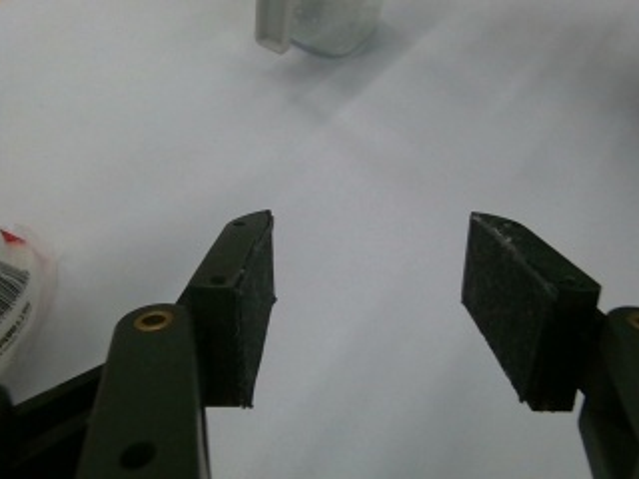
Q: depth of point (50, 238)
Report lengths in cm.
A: 21.3
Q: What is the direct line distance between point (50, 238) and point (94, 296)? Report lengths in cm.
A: 4.0
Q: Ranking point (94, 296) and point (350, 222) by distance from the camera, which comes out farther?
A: point (350, 222)
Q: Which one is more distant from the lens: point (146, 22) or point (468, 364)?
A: point (146, 22)
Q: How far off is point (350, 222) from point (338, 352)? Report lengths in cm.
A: 7.2
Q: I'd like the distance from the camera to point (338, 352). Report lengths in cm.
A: 20.4
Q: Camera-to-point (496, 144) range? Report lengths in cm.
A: 28.0
